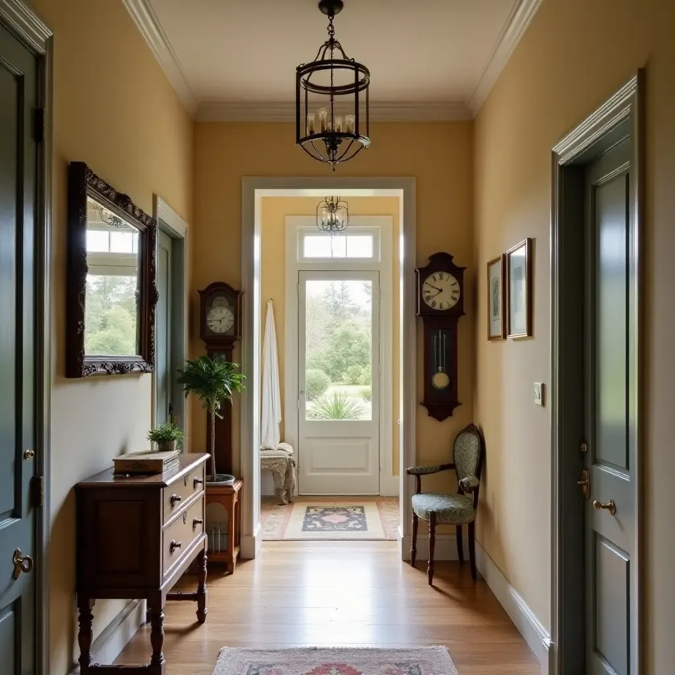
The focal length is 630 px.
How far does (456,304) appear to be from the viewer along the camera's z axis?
4379mm

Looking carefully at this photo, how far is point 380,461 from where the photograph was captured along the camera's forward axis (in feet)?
20.8

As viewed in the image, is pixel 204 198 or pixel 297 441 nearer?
pixel 204 198

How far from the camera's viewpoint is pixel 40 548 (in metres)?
2.14

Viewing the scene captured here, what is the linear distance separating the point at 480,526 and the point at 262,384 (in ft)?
9.34

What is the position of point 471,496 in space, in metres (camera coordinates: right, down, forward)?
(0.93, 1.09, 4.32)

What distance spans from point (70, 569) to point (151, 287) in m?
1.48

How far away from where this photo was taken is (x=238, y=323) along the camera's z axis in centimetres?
443

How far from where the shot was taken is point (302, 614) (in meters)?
3.45

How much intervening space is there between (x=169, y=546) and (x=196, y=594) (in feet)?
2.80

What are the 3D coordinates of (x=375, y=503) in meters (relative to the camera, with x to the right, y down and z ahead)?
(0.37, 1.60, 6.04)

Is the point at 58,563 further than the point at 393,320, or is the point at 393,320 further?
the point at 393,320

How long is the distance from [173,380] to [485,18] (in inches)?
113

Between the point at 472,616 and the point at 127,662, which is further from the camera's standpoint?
the point at 472,616

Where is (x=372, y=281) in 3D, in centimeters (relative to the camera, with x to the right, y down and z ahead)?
(36, -57, 639)

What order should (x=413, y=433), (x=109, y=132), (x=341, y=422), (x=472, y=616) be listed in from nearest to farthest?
1. (x=109, y=132)
2. (x=472, y=616)
3. (x=413, y=433)
4. (x=341, y=422)

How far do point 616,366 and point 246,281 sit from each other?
9.15 ft

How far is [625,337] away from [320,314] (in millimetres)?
4335

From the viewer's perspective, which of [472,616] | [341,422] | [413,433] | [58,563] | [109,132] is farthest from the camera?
[341,422]

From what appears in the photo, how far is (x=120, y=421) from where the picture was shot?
9.82ft

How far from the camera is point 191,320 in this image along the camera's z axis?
14.5 ft

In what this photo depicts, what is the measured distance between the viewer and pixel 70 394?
2.41 meters

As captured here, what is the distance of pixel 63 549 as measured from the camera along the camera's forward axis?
7.84 feet
